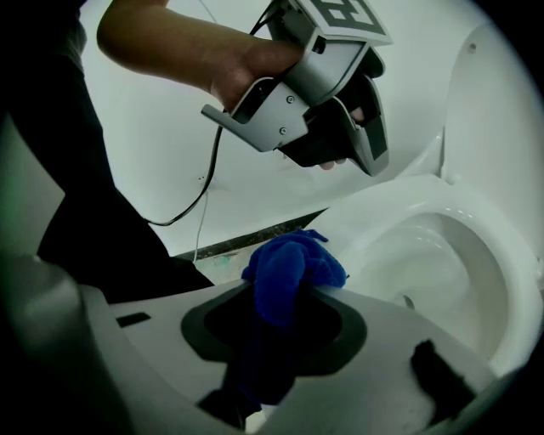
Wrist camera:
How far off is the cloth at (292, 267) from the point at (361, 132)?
11.9 centimeters

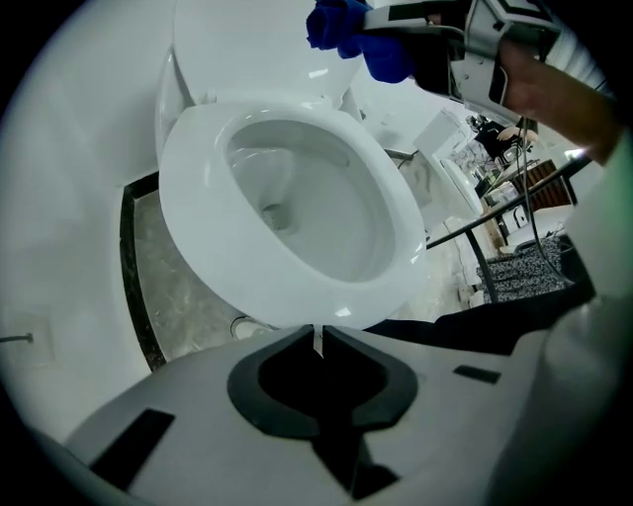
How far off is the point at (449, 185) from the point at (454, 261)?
74.7 centimeters

